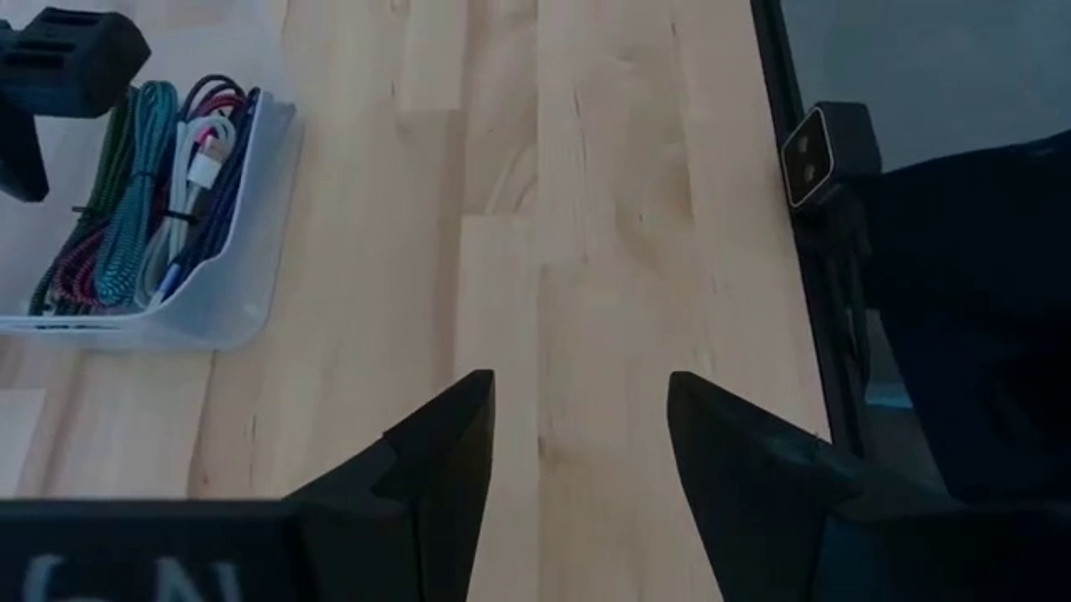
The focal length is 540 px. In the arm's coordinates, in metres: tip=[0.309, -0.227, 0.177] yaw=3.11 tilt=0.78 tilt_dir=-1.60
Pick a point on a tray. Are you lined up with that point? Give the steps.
Tray: pixel (248, 268)
Going straight down, the gripper lands at: (561, 493)
Error right in the image ≈ -0.184 m
Error up in the image ≈ 0.126 m
Image right, in the arm's axes = (cos(yaw), sin(yaw)) = (cos(3.11), sin(3.11)) = (-1.000, 0.032)
Image up, in the arm's axes = (-sin(yaw), cos(yaw)) = (-0.032, -1.000)
Move = error right × image right + error up × image up = -0.184 × (-1.000, 0.032) + 0.126 × (-0.032, -1.000) = (0.180, -0.132) m
Target = tip + move = (0.309, -0.227) + (0.180, -0.132) = (0.489, -0.359) m
Distance to move = √(0.180² + (-0.132)²) = 0.223 m
Lined up (within 0.02 m)? 0.223 ≥ 0.02, so no
